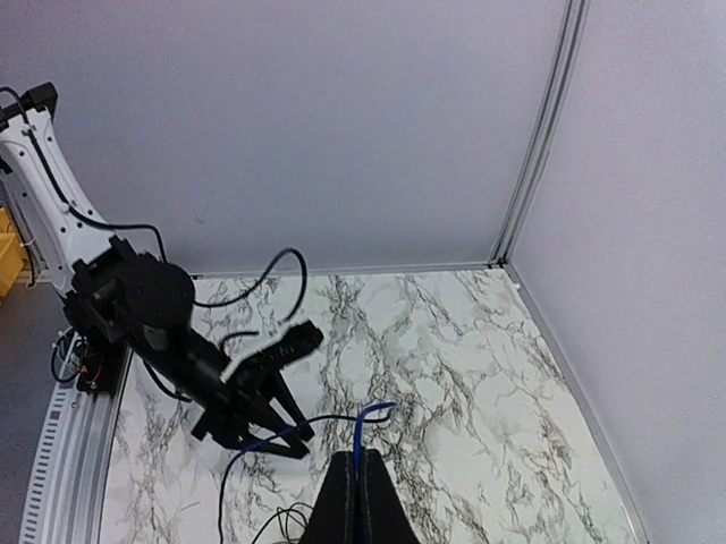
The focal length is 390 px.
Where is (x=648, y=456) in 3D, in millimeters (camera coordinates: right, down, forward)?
(418, 266, 400)

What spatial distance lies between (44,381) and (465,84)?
33.46 inches

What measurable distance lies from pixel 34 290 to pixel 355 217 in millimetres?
682

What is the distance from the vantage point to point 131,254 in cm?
34.1

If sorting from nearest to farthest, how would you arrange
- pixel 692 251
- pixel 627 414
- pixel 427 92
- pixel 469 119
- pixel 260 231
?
1. pixel 692 251
2. pixel 627 414
3. pixel 427 92
4. pixel 469 119
5. pixel 260 231

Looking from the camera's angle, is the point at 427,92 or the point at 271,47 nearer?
the point at 271,47

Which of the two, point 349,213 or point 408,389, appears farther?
point 349,213

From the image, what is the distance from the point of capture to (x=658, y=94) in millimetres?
379

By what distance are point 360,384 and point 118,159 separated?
1.798ft

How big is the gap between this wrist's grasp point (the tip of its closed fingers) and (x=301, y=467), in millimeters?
413

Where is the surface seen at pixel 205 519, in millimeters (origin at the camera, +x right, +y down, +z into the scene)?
(-176, 299, 378)

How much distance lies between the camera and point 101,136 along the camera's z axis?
540 millimetres

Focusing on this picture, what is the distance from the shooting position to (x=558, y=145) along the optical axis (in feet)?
2.05

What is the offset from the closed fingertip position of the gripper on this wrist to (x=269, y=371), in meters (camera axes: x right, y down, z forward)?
(-0.082, 0.046, 0.265)

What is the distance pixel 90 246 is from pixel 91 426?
304mm

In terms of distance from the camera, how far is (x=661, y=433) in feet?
1.26

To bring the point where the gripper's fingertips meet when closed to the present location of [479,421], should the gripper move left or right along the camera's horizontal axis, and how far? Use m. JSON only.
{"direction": "right", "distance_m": 0.180}

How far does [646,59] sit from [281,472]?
0.74m

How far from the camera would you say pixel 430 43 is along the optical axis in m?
0.53

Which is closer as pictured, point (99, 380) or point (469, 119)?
point (99, 380)

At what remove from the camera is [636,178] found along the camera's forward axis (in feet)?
1.46

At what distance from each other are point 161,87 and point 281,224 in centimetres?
33.1

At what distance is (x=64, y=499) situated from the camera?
13.84 inches

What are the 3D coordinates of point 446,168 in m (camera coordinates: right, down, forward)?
(0.171, -0.185, 0.692)

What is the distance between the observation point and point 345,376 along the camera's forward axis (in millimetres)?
562

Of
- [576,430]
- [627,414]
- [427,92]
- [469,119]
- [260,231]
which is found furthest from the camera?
[260,231]

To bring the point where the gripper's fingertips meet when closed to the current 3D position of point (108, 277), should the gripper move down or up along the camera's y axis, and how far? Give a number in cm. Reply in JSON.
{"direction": "up", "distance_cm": 4.4}
